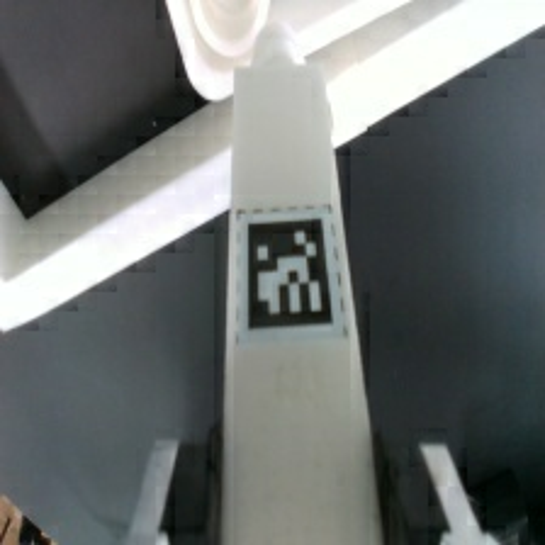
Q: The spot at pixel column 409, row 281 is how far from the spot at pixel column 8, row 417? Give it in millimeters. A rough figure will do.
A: 332 mm.
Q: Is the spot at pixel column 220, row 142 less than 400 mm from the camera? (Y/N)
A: Y.
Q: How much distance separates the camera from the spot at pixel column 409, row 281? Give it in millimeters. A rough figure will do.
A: 278 mm.
